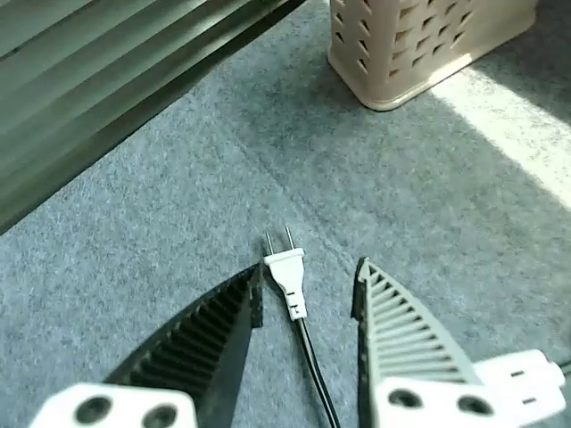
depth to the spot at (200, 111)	28.3 centimeters.
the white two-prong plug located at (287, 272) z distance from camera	22.8 centimeters.
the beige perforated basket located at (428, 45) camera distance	24.4 centimeters.
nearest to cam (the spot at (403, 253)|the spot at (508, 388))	The spot at (508, 388).
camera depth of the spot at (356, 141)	26.7 centimeters.
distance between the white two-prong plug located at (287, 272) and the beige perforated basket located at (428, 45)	16.0 centimeters.
